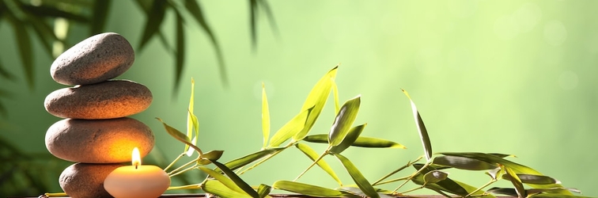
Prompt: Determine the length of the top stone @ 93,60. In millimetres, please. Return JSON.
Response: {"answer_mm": 57}

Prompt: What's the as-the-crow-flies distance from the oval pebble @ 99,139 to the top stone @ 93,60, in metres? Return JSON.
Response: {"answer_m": 0.05}

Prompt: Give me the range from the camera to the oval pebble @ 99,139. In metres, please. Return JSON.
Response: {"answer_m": 0.65}

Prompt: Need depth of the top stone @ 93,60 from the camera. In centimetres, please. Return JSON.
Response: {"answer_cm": 65}

